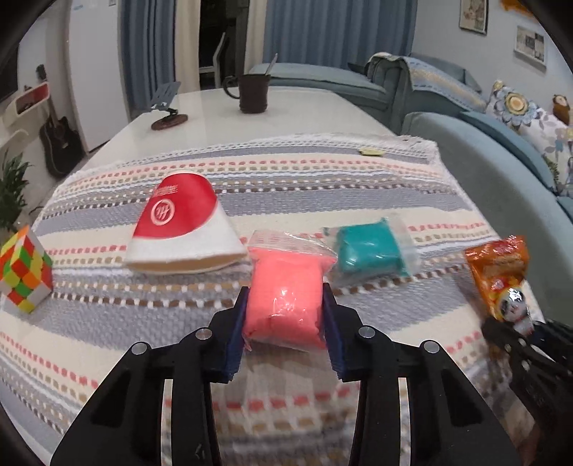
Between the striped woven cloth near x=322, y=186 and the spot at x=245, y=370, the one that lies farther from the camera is the striped woven cloth near x=322, y=186.
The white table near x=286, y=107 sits 49.2cm from the camera.
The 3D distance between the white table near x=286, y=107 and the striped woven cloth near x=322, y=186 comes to 37.8cm.
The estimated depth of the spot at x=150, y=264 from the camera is 13.4cm.
